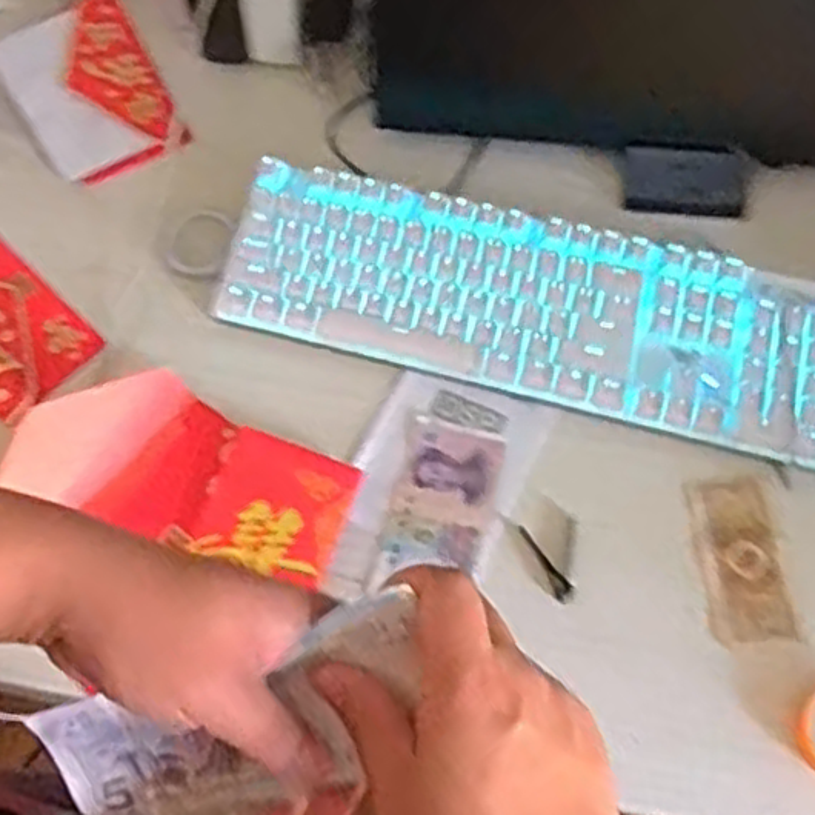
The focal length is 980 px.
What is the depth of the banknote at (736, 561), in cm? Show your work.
Endpoints: (726, 478), (757, 642)
True size ≈ 10.3 cm
Size in pixels = √((757 - 726)² + (642 - 478)²) = 167 px
Depth = focal length × true size / size in pixels = 980 × 10.3 / 167 = 60.4 cm
